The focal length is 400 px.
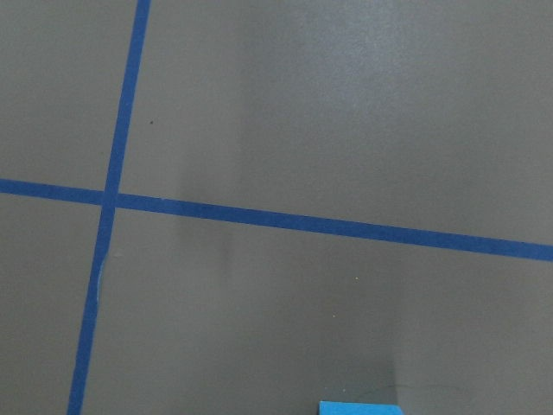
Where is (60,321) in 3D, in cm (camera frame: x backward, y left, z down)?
(-27.4, 14.9, 7.9)

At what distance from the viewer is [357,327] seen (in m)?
0.26

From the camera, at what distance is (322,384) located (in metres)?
0.26

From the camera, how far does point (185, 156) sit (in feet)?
0.92

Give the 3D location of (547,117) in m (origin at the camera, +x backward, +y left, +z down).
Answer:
(-0.265, -0.181, -0.059)

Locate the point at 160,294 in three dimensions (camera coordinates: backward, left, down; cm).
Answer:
(-27.2, 7.9, 6.0)

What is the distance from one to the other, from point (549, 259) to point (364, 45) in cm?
18.8

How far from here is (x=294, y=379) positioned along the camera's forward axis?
26.0 centimetres

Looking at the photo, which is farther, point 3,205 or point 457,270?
point 3,205

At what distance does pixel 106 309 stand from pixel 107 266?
2.9cm

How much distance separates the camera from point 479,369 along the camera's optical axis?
0.25 m

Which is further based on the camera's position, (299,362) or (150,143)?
(150,143)

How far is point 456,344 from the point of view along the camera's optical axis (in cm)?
25.5

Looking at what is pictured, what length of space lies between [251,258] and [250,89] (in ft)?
0.39

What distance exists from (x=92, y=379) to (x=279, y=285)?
0.465 feet

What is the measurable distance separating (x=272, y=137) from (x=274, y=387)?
16.7 centimetres

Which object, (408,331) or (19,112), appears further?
(19,112)

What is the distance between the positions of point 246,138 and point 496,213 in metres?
0.17

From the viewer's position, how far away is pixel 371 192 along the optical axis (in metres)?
0.27

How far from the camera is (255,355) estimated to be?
0.863 feet

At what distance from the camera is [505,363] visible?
25.2 centimetres
